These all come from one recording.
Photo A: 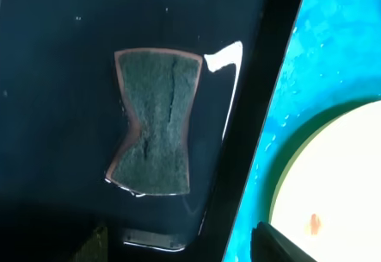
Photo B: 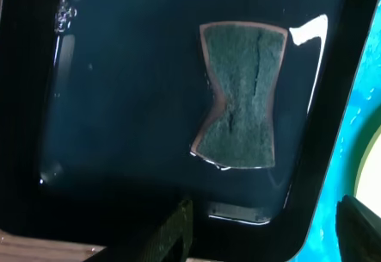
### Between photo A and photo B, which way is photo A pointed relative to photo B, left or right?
Right

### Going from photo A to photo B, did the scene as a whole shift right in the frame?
Yes

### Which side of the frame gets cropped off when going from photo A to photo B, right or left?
Right

